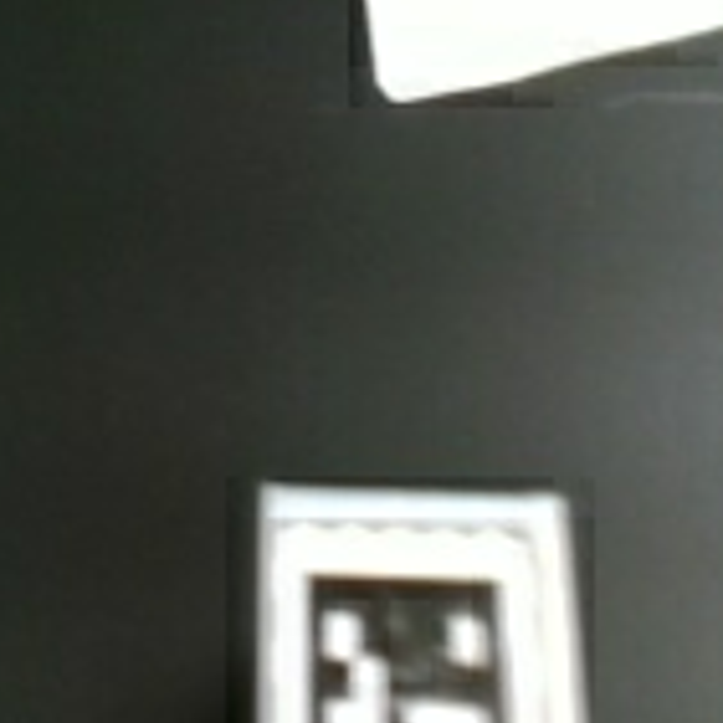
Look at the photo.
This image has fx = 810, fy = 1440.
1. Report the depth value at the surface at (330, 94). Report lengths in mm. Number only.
131
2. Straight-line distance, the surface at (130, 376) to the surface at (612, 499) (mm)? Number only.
70
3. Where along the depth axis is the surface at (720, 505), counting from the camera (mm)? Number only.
117
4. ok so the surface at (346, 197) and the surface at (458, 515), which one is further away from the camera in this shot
surface at (346, 197)
